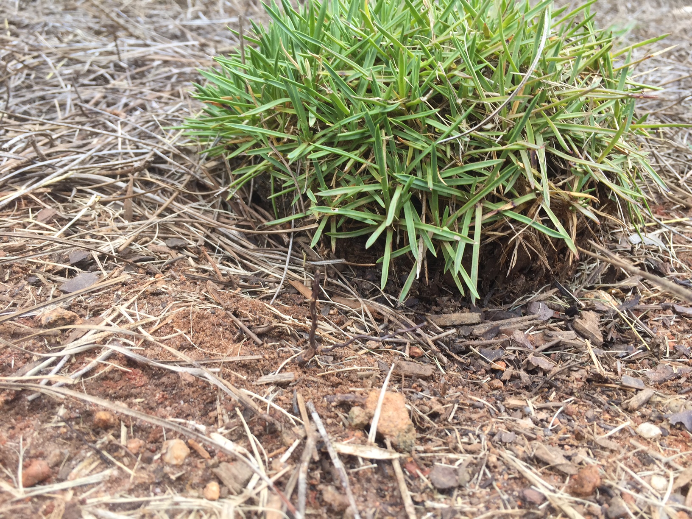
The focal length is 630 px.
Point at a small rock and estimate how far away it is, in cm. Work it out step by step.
Location: (393, 419)
Edge pixels: (378, 389), (409, 450)
Size in pixels = √((409 − 378)² + (450 − 389)²) = 68 px
Physical size ≈ 2.0 cm
Depth = focal length × physical size / size in pixels = 630 × 2.0 / 68 = 18.5 cm
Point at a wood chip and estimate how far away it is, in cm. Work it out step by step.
Location: (455, 319)
Edge pixels: (428, 318), (479, 317)
Size in pixels = √((479 − 428)² + (318 − 317)²) = 51 px
Physical size ≈ 1.9 cm
Depth = focal length × physical size / size in pixels = 630 × 1.9 / 51 = 23.5 cm
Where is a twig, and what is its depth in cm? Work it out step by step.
Location: (374, 338)
Edge pixels: (322, 350), (424, 325)
Size in pixels = √((424 − 322)² + (350 − 325)²) = 105 px
Physical size ≈ 3.7 cm
Depth = focal length × physical size / size in pixels = 630 × 3.7 / 105 = 22.2 cm
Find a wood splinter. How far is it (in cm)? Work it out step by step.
Location: (313, 325)
Edge pixels: (305, 364), (318, 270)
Size in pixels = √((318 − 305)² + (364 − 270)²) = 95 px
Physical size ≈ 3.2 cm
Depth = focal length × physical size / size in pixels = 630 × 3.2 / 95 = 21.2 cm
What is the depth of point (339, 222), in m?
0.235
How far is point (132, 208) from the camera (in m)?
0.271
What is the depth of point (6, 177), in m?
0.272
